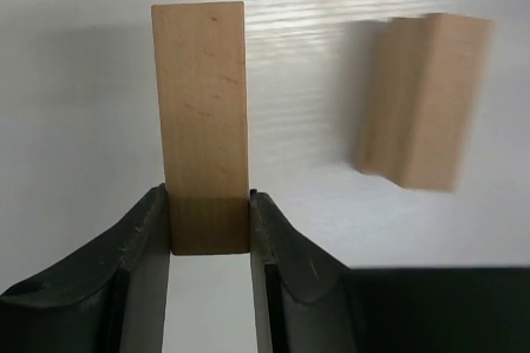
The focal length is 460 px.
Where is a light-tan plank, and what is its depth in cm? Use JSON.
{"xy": [198, 38], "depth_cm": 12.6}
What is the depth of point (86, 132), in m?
0.23
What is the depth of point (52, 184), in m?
0.23
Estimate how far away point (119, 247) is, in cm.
9.5
